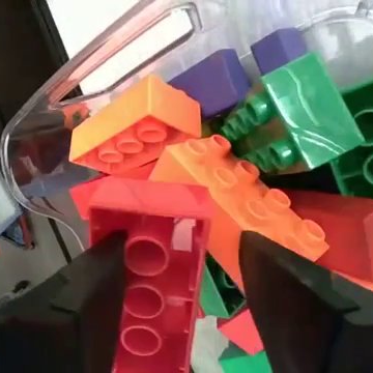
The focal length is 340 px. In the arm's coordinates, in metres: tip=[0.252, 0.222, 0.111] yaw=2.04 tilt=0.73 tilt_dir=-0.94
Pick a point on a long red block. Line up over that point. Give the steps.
Long red block: at (150, 274)
Going straight down, the gripper lands at: (188, 245)
Gap right in the picture ≈ 0.002 m
Gap up in the picture ≈ 0.002 m
Picture right, in the arm's axes = (cos(yaw), sin(yaw)) = (cos(2.04), sin(2.04)) = (-0.452, 0.892)
Picture up, in the arm's axes = (-sin(yaw), cos(yaw)) = (-0.892, -0.452)
Move = gap right · picture right + gap up · picture up = 0.002 · (-0.452, 0.892) + 0.002 · (-0.892, -0.452) = (-0.003, 0.001) m
New position = tip + move = (0.252, 0.222) + (-0.003, 0.001) = (0.249, 0.223) m
Length of the move = √((-0.003)² + 0.001²) = 0.003 m
Lined up before the move (within 0.02 m)? 0.003 < 0.02, so yes
